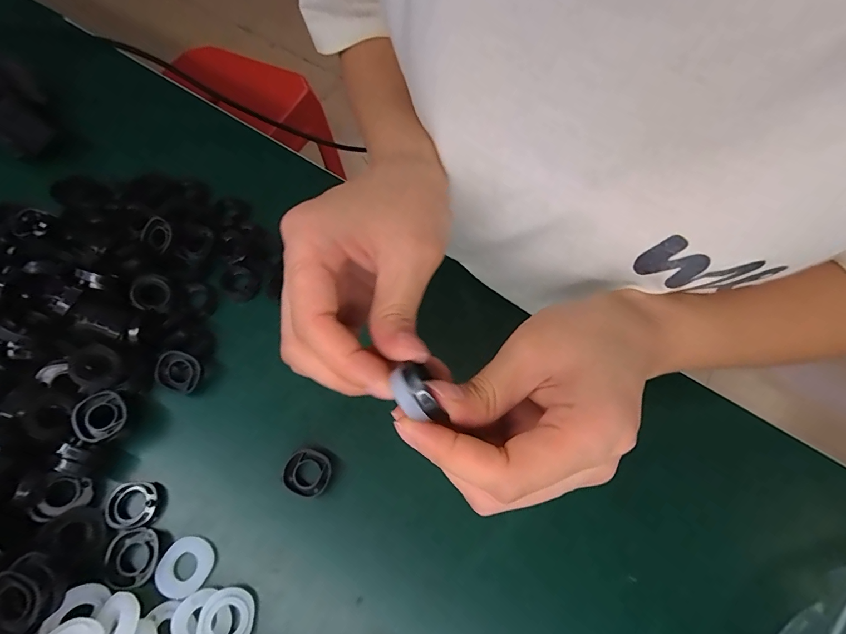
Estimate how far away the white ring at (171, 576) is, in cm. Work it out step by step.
Opposite edges: (204, 538), (165, 597)
Real span ≈ 3.6 cm
Apparent span = √((204 − 165)² + (597 − 538)²) = 71 px
Focal length ≈ 410 px
Distance = focal length × real span / apparent span = 410 × 3.6 / 71 = 20.8 cm
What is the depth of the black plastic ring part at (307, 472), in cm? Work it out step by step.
Opposite edges: (282, 472), (333, 472)
Real span ≈ 2.9 cm
Apparent span = 333 − 282 = 51 px
Distance = focal length × real span / apparent span = 410 × 2.9 / 51 = 23.3 cm
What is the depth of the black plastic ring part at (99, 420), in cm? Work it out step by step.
Opposite edges: (70, 416), (128, 416)
Real span ≈ 3.2 cm
Apparent span = 128 − 70 = 58 px
Distance = focal length × real span / apparent span = 410 × 3.2 / 58 = 22.6 cm
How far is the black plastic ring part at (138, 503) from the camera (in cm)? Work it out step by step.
Opposite edges: (104, 506), (162, 506)
Real span ≈ 3.1 cm
Apparent span = 162 − 104 = 58 px
Distance = focal length × real span / apparent span = 410 × 3.1 / 58 = 21.9 cm
